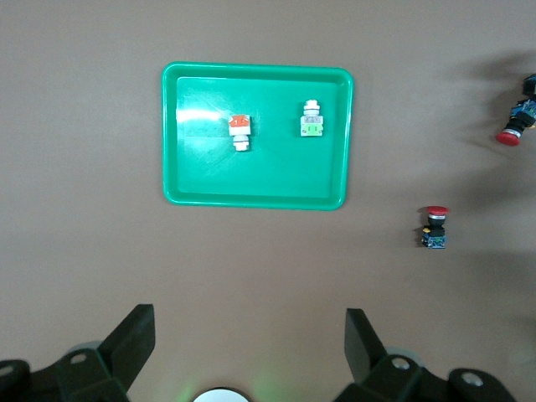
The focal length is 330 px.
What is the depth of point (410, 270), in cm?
65.6
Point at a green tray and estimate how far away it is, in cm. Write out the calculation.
Location: (291, 171)
Edges: (162, 132), (349, 139)
Apparent size = √((349 − 162)² + (139 − 132)²) = 187 px
Physical size ≈ 33.6 cm
Distance from the camera = focal length × physical size ÷ apparent size = 330 × 33.6 ÷ 187 = 59.3 cm
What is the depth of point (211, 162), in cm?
61.4
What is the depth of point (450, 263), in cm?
65.4
